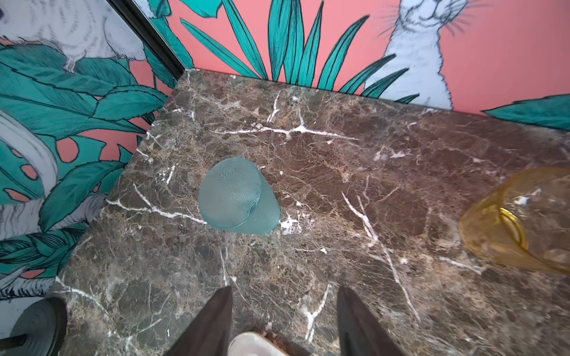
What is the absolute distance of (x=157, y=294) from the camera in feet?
1.073

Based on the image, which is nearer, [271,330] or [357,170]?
[271,330]

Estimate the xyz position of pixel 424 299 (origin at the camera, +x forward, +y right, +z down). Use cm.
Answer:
(24.0, 17.2, 13.0)

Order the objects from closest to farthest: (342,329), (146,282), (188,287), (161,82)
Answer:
1. (342,329)
2. (188,287)
3. (146,282)
4. (161,82)

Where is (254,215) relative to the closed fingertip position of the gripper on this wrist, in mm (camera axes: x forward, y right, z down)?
(121, -30, -18)

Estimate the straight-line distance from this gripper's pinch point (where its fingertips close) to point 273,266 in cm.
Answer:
21.1

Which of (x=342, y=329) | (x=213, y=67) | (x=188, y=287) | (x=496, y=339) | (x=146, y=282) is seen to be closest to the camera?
(x=342, y=329)

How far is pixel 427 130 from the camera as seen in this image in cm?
30.5

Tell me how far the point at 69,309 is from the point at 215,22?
21.63 inches

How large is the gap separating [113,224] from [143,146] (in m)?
0.166

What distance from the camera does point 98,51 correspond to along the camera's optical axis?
0.392 m

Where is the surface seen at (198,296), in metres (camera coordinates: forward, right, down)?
(0.309, -0.129, 0.163)

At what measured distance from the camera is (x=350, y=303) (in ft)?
0.265

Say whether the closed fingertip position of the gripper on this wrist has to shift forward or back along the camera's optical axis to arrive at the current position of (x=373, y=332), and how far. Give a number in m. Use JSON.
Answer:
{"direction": "back", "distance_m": 0.029}

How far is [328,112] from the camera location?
1.177 feet

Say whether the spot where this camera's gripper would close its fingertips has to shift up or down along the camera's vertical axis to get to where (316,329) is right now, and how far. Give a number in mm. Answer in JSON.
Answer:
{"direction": "down", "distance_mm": 124}

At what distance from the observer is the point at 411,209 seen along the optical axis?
27.4 cm

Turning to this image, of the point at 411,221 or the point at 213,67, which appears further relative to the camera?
the point at 213,67

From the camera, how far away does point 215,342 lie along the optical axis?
7.4 cm

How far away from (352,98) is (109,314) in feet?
1.782

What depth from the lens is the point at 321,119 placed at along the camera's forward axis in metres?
0.357

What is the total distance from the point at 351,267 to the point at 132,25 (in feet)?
1.955

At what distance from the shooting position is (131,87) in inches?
18.00

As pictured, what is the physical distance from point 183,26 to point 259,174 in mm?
372

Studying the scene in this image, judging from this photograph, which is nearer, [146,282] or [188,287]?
[188,287]

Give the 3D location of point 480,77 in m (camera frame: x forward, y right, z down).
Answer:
(0.255, 0.254, -0.127)

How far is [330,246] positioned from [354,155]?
137mm
